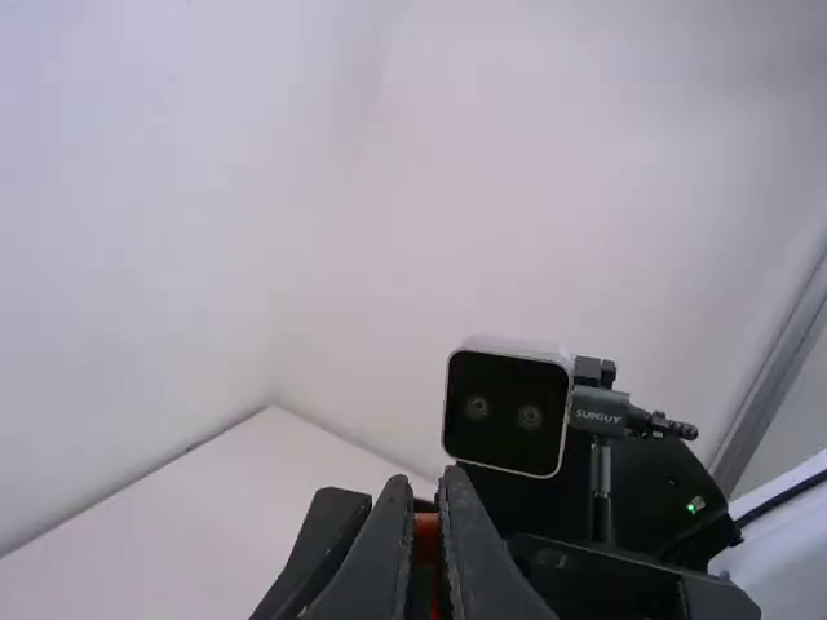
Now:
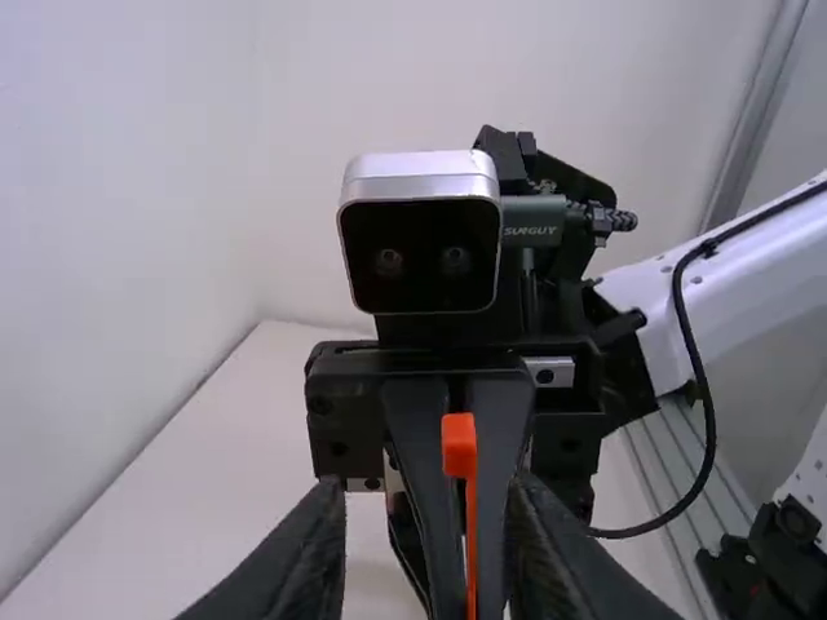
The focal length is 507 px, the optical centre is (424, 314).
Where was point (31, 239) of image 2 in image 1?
[110, 259]
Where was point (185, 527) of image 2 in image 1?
[123, 592]
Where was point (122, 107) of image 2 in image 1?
[230, 178]
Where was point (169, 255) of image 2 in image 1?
[216, 314]
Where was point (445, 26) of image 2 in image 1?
[522, 191]
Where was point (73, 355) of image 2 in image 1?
[94, 375]
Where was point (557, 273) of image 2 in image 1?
moved
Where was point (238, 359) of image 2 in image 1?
[238, 435]
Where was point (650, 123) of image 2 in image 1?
[692, 321]
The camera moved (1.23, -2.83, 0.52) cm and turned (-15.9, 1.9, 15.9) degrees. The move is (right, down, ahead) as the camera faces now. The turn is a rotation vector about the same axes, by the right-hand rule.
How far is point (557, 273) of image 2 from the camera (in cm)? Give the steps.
Same point in image 1: it moved, so can't triangulate
Depth ≈ 24.8 cm
